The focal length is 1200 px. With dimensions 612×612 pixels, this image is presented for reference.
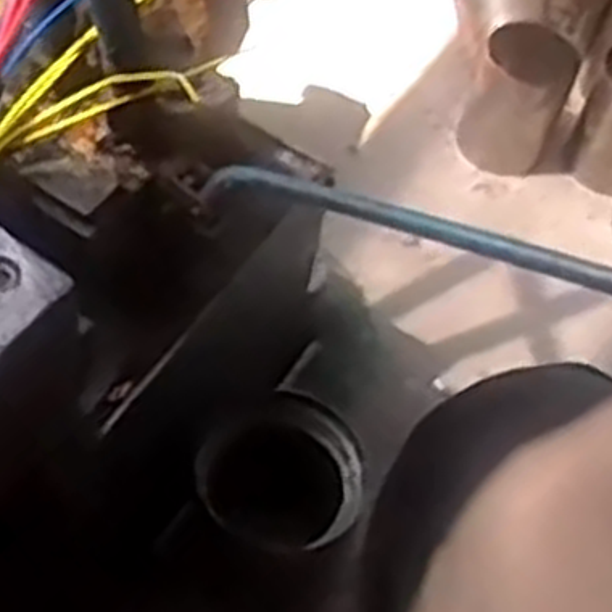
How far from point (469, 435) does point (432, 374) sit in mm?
565

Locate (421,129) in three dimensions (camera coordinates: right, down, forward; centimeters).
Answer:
(11.7, -18.0, 122.0)

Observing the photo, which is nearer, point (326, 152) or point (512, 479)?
point (512, 479)

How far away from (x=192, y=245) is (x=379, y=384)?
13.26 inches

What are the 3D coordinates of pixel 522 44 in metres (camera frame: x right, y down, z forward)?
(0.209, -0.253, 1.162)

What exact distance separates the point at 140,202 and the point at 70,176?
4.7cm

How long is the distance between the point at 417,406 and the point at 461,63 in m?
0.42

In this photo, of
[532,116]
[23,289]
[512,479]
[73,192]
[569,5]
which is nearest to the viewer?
[512,479]

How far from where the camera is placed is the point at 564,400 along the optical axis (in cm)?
52.2

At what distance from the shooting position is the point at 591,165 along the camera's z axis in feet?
4.05

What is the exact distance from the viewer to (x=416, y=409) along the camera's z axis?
104.7cm

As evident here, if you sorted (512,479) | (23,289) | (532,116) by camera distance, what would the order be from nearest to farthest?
(512,479)
(23,289)
(532,116)

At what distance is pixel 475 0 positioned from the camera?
1.29 m

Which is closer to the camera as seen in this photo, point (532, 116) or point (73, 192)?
point (73, 192)

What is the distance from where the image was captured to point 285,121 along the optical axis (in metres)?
1.25

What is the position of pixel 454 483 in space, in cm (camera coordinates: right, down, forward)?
(6.1, 7.3, 50.6)

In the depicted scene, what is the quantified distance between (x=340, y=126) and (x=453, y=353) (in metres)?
0.29

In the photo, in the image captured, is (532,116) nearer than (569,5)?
Yes

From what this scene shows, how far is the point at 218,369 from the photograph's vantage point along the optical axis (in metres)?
0.88

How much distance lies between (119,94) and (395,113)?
1.825ft

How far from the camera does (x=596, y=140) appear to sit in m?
1.20

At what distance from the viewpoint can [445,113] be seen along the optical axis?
4.250ft

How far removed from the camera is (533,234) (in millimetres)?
1168
